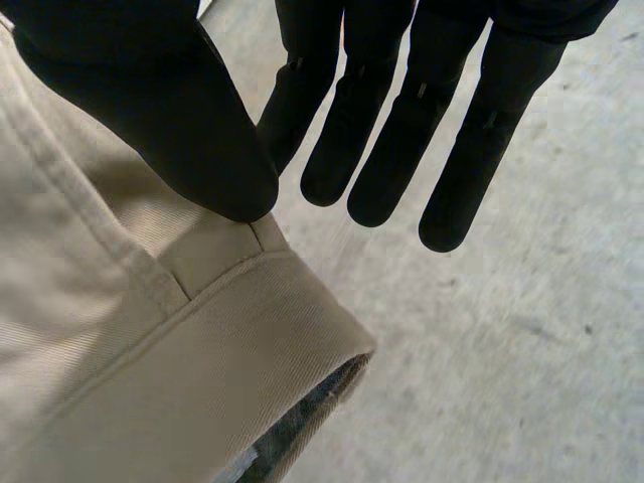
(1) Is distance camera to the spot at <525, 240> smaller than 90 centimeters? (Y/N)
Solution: Y
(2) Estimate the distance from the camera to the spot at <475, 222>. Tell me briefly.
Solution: Looks like 60.5 centimeters.
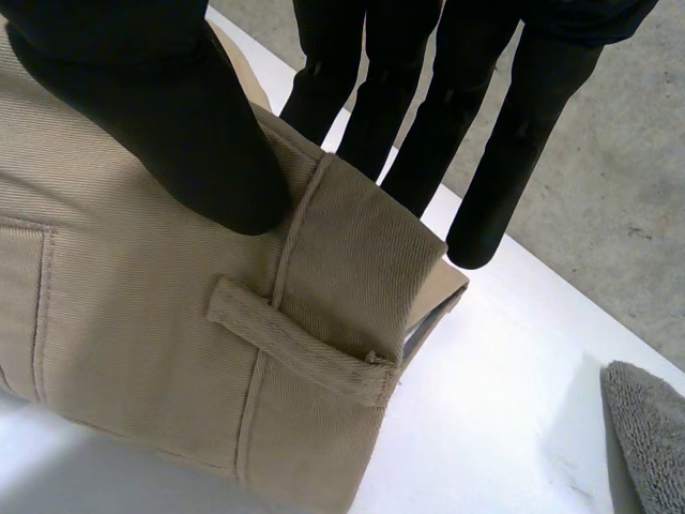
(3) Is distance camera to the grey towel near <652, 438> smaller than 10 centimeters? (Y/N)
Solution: N
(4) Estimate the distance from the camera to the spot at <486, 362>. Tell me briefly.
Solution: Looks like 32.5 centimeters.
